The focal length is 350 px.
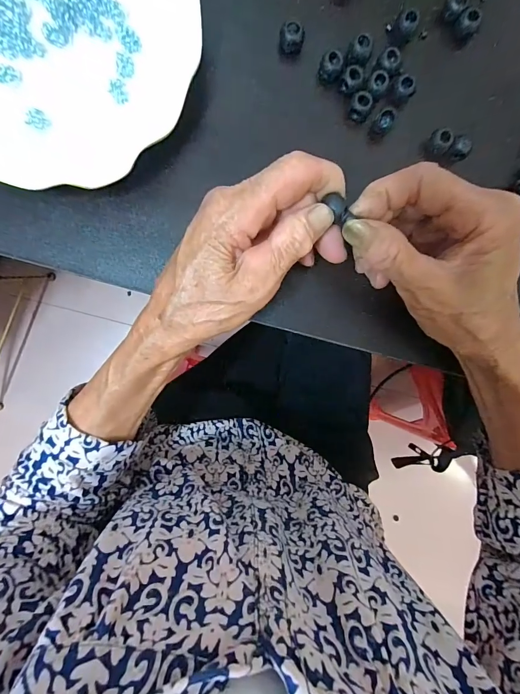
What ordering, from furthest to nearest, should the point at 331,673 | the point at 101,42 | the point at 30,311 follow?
the point at 30,311
the point at 101,42
the point at 331,673

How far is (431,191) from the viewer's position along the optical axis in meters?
0.18

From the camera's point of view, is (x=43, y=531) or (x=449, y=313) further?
(x=43, y=531)

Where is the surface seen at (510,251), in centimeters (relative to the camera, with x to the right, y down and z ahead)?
(12.8, -4.9, 17.7)

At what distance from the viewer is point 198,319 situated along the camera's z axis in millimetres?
187

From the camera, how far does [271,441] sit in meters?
0.36

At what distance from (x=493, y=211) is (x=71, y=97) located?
0.26 metres

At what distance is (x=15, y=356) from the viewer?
0.92 meters

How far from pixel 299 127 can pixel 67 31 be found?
0.16 meters

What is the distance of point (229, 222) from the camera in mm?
172

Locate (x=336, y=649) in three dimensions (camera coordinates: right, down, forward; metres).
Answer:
(0.039, 0.156, 0.179)

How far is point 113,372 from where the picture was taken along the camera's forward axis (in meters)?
0.22

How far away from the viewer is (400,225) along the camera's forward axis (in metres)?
0.21

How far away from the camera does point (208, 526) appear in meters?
0.23

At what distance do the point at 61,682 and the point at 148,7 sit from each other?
35.2cm

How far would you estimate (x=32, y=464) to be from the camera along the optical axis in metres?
0.25

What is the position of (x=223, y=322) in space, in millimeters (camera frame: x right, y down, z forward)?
(-20, -14, 191)

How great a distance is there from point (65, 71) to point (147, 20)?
0.06 metres

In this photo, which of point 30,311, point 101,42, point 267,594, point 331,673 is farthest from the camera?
point 30,311

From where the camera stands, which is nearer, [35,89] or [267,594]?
[267,594]

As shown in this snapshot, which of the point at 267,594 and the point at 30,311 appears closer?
the point at 267,594

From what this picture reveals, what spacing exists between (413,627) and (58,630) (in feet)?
0.71

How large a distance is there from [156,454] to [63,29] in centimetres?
33.9
